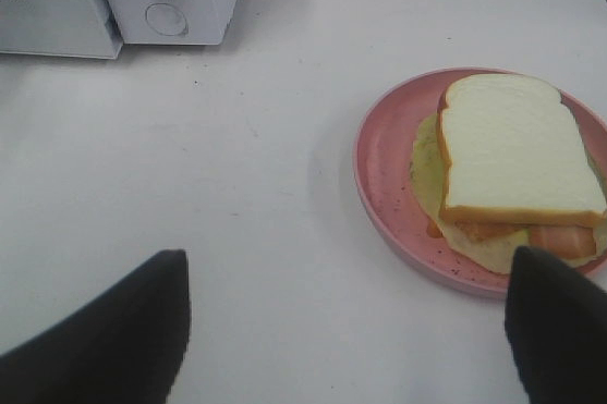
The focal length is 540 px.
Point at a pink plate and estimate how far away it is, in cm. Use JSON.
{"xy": [388, 129], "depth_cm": 45.4}
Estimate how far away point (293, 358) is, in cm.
34.5
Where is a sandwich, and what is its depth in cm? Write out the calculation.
Pixel: (505, 175)
Edges: (423, 210), (584, 147)
Span in the image = √((584 - 423)² + (210 - 147)²) = 173 px
True span ≈ 12.4 cm
Depth = focal length × true span / span in the image = 540 × 12.4 / 173 = 38.7 cm
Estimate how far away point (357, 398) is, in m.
0.330
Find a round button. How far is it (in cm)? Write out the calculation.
Pixel: (166, 20)
Edges: (146, 19), (185, 19)
Span in the image = 185 - 146 = 39 px
True span ≈ 3.5 cm
Depth = focal length × true span / span in the image = 540 × 3.5 / 39 = 48.5 cm
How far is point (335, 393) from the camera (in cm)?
33.1
